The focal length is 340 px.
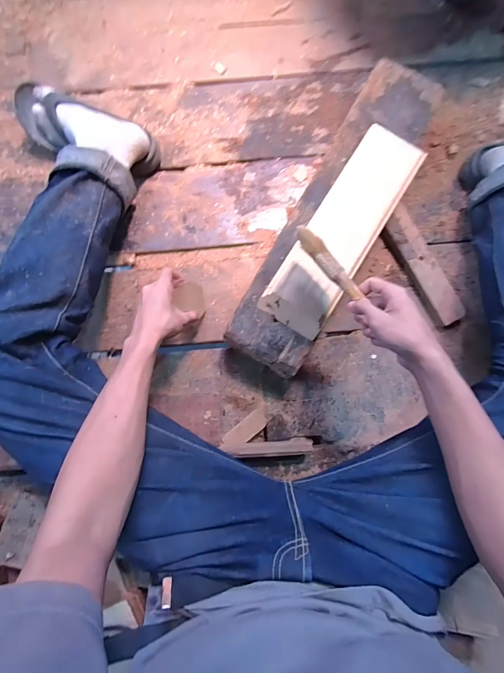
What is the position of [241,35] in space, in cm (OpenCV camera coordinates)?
(-2.3, -64.3, 73.2)

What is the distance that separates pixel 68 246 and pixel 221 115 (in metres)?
0.43

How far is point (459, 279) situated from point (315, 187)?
32.9 centimetres

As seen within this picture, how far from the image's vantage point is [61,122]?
589mm

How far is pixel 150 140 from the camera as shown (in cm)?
63.3

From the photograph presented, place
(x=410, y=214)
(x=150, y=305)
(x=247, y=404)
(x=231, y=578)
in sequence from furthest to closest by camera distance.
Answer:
(x=410, y=214) → (x=247, y=404) → (x=150, y=305) → (x=231, y=578)

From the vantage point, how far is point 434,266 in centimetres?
64.2

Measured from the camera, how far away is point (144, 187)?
66.2cm

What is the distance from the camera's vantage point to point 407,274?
65.0 cm

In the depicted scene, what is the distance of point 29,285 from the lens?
1.535 ft

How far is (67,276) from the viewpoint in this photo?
486 millimetres

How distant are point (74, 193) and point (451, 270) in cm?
67.7

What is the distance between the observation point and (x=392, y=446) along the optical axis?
44.3 cm

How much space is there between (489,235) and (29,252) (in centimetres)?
71.8

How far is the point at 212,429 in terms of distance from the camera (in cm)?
56.6

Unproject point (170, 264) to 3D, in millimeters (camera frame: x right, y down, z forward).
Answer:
(-156, -137, 652)

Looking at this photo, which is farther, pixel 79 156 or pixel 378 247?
pixel 378 247

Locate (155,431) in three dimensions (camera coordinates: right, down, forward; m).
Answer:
(-0.126, 0.123, 0.445)

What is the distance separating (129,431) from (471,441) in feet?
1.22

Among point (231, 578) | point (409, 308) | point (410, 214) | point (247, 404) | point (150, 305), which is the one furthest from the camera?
point (410, 214)

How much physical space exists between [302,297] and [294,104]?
1.514ft

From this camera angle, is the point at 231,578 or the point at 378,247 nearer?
the point at 231,578

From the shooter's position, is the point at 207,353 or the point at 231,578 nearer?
the point at 231,578
